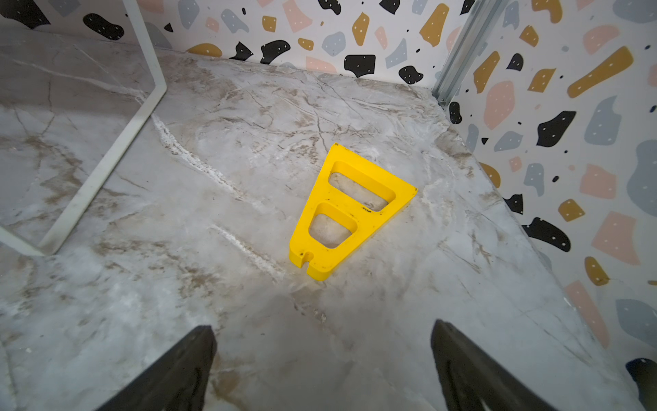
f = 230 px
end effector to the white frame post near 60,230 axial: 69mm
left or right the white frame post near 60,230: Left
